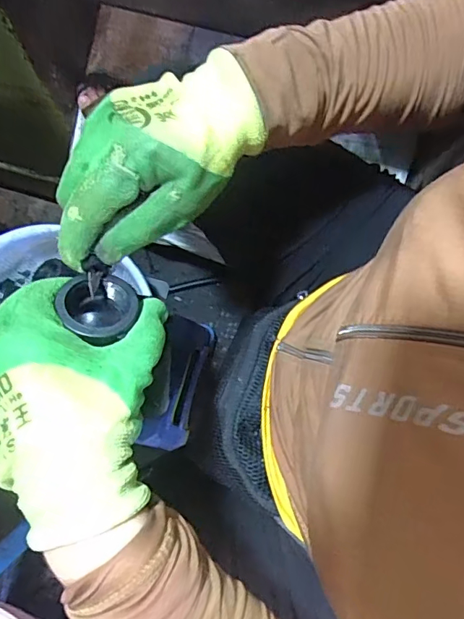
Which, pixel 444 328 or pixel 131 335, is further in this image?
pixel 131 335

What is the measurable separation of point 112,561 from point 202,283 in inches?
39.09

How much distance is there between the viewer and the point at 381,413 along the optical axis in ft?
0.66

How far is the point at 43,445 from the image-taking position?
0.22 meters

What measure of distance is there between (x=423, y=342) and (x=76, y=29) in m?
0.95

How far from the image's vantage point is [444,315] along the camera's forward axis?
199 millimetres

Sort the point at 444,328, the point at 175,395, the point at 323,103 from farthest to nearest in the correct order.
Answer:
the point at 175,395 → the point at 323,103 → the point at 444,328

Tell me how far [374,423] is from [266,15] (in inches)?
18.19

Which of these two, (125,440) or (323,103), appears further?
(323,103)

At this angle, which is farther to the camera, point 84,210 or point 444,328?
point 84,210

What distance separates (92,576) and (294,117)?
26.7 centimetres

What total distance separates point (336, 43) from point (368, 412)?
0.23 metres

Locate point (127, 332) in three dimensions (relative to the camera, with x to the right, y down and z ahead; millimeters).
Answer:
(-58, 13, 265)

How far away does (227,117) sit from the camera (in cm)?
26.8

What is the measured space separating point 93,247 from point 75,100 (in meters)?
0.73

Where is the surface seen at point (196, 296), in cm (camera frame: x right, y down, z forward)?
(-9.0, -3.4, 119.8)

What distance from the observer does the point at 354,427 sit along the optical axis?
21.2 cm

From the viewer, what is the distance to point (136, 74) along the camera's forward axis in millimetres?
888

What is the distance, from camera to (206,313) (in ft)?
3.95

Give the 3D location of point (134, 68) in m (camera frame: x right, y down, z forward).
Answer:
(-0.181, -0.445, 0.879)

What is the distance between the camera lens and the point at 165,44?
2.738ft

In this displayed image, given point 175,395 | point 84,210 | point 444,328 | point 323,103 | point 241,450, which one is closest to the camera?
point 444,328

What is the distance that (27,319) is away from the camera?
0.792ft
